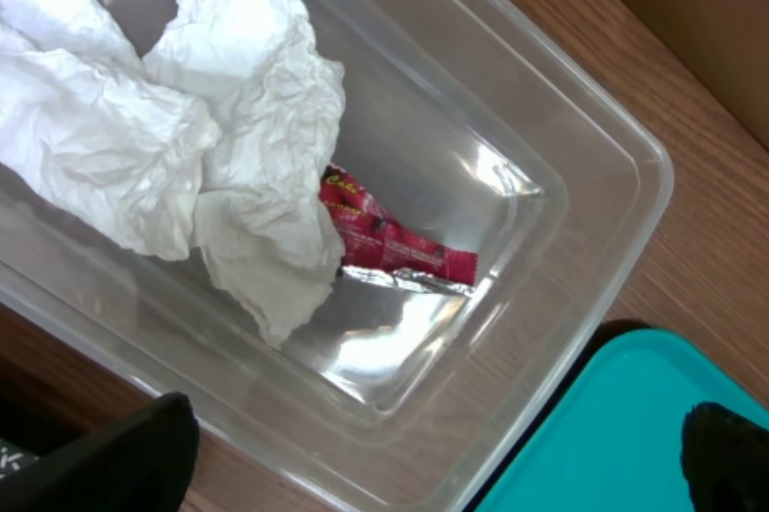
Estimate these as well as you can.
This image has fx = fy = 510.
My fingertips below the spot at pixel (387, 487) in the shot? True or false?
false
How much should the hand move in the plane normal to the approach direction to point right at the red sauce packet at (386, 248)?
2.7 centimetres left; 4.3 centimetres down
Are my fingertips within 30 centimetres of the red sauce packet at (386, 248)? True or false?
true
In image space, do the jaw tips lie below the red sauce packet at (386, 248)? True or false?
true
